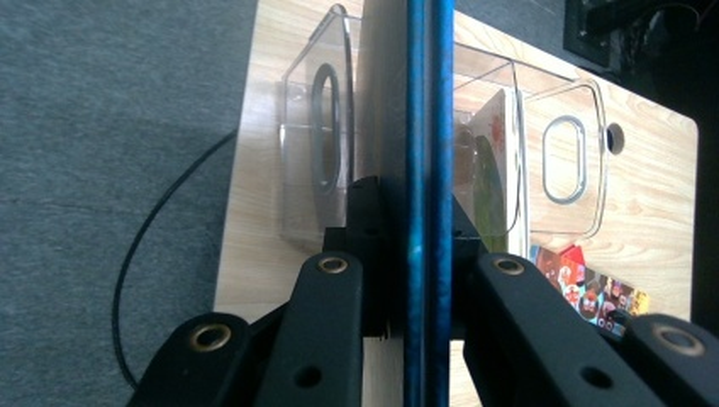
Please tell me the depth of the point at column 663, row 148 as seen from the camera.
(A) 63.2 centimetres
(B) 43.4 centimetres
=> A
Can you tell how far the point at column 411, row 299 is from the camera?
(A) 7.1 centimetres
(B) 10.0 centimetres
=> A
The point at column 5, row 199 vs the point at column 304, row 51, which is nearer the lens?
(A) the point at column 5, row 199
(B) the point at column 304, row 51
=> B
